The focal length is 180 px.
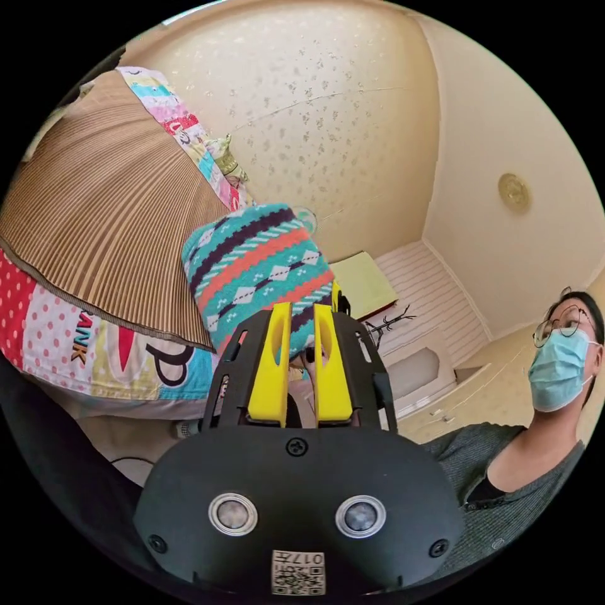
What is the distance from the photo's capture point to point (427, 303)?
9.612 feet

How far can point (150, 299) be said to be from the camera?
29.2 cm

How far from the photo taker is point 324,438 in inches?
1.92

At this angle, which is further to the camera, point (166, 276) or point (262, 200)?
point (262, 200)

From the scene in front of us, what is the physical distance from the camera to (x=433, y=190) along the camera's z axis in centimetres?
221.4

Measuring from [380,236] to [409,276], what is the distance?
101.2 cm

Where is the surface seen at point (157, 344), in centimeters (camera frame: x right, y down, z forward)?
(-28.7, 7.0, 27.5)

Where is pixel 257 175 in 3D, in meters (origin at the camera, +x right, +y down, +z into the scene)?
(-0.514, -1.458, 1.593)

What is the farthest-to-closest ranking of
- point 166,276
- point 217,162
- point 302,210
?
point 302,210 > point 217,162 > point 166,276

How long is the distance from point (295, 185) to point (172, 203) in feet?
5.917

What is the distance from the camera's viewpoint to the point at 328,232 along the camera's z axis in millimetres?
2643

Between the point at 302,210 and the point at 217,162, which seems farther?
the point at 302,210

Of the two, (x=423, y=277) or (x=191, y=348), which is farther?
(x=423, y=277)

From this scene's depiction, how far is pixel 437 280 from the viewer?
3.013 m

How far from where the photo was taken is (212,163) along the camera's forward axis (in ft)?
3.326

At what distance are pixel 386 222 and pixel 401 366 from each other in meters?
2.522

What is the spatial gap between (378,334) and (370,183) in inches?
93.63

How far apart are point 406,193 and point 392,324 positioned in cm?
226.7

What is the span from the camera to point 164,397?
0.887ft

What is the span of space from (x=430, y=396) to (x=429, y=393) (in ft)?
0.208

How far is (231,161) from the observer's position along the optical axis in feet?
3.960

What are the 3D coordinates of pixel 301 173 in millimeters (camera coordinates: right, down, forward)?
(-32, -1572, 1727)

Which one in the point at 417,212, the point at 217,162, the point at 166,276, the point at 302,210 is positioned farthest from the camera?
the point at 417,212
